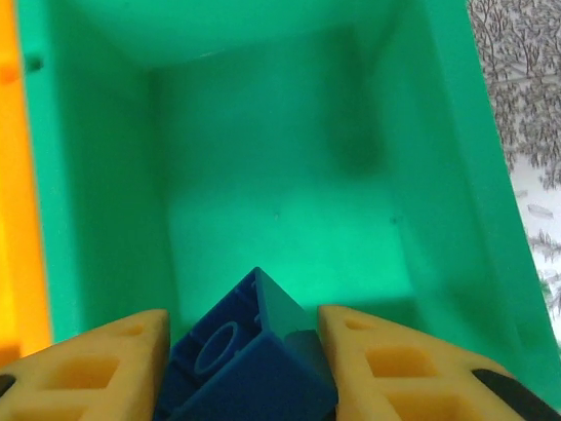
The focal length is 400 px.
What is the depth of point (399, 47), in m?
0.122
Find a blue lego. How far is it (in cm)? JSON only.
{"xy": [249, 361], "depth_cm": 6.8}
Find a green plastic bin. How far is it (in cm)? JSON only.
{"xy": [256, 97], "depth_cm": 18.0}
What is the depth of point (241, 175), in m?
0.178
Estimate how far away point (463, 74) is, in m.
0.095
